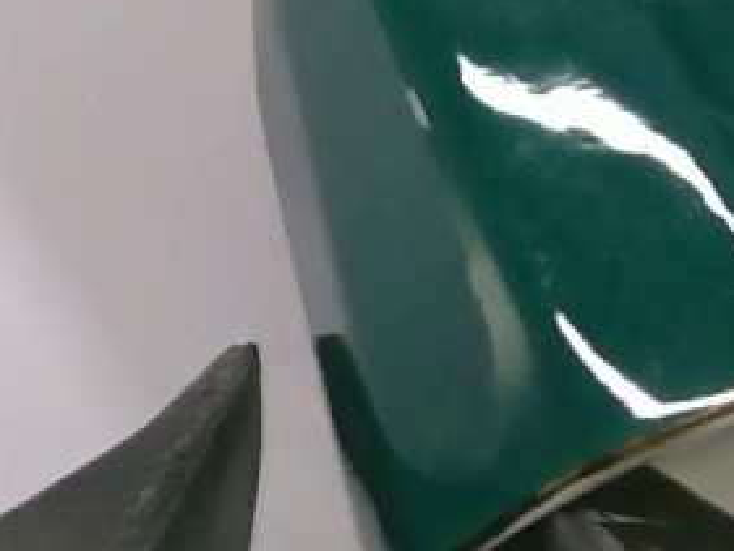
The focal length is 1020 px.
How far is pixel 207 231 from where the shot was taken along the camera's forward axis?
1.747ft

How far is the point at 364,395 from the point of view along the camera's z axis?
0.114 meters

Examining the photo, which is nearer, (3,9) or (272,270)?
(3,9)

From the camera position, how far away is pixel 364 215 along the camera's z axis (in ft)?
0.385

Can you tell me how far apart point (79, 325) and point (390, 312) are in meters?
0.399

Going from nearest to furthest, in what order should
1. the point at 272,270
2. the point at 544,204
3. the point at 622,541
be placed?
the point at 622,541, the point at 544,204, the point at 272,270

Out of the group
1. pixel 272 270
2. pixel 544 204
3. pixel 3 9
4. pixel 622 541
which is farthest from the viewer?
pixel 272 270

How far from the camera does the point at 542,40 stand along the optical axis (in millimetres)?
109

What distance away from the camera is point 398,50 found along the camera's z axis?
0.382 feet

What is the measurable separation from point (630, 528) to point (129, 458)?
0.049 meters

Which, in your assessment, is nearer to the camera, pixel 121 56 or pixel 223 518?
pixel 223 518

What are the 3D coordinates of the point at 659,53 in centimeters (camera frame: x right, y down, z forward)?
(3.0, -2.3, 10.5)

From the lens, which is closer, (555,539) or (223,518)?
(555,539)

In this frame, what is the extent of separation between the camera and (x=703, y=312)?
0.093 metres

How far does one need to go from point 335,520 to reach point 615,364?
1.525 feet

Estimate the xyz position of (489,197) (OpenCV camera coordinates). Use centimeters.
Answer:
(1.3, -0.8, 10.4)

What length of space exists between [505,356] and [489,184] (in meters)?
0.018

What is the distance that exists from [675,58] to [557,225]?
0.022m

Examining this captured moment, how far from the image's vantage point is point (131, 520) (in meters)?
0.086

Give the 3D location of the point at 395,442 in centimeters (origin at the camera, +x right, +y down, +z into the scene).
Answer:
(0.3, 1.8, 10.9)

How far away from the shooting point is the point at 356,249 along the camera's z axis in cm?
11.8

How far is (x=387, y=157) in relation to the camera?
11.5 cm
